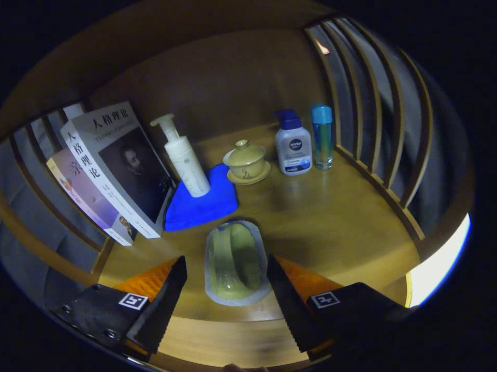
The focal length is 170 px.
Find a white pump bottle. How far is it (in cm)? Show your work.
Position in the image: (184, 157)
Endpoints: (170, 162), (193, 149)
Span in pixels = sqrt((193 - 170)^2 + (162 - 149)^2) = 26 px
True span: about 4.4 cm
Depth = focal length * true span / span in pixels = 170 * 4.4 / 26 = 28.8 cm
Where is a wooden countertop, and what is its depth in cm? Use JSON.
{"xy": [334, 222], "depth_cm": 19.7}
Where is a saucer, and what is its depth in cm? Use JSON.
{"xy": [250, 181], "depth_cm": 30.3}
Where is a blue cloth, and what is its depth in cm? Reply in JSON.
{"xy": [202, 204], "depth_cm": 27.9}
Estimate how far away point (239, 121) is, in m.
0.314
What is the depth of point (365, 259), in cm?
13.7
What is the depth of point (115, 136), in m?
0.211
